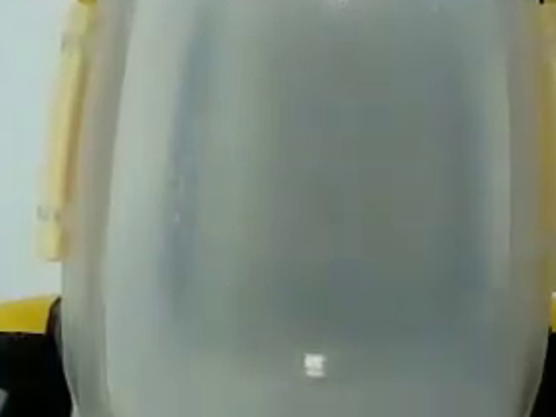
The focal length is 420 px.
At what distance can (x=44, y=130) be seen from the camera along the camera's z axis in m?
0.168

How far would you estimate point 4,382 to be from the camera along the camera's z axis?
6.5 cm

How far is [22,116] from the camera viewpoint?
171 millimetres

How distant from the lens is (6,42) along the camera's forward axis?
17.4cm

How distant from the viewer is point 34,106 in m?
0.169

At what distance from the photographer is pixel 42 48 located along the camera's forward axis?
0.169m

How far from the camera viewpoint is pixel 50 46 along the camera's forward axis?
0.168 metres
